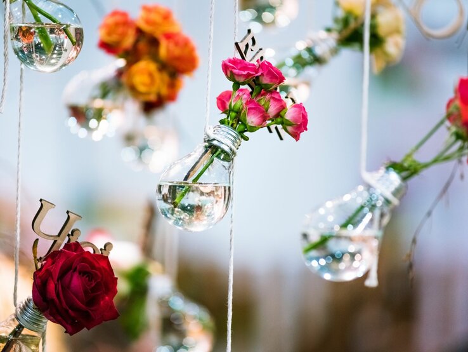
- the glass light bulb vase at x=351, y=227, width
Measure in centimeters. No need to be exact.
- 6cm.
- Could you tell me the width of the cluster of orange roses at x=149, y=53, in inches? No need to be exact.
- 3in.
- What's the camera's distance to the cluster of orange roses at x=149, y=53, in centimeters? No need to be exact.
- 118cm.
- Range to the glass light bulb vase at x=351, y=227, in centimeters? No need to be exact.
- 93cm.
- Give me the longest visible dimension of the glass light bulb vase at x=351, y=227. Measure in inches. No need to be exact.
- 4in.
